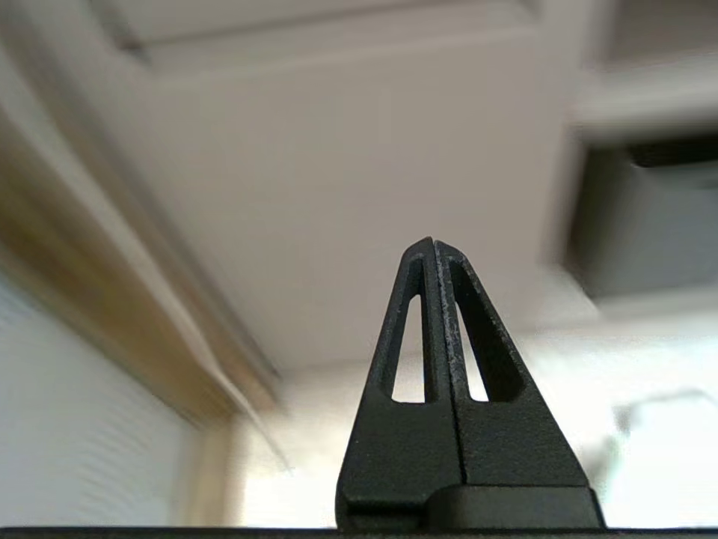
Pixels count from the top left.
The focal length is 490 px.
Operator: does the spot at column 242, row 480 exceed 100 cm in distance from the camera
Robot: no
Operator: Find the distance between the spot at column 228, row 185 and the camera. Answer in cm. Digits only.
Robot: 47.3
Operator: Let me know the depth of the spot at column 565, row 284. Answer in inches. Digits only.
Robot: 31.9
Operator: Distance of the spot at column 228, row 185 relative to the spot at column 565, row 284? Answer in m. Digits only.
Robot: 0.589
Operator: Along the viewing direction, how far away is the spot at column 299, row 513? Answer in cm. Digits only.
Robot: 70.4
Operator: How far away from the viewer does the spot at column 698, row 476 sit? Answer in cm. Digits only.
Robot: 63.8
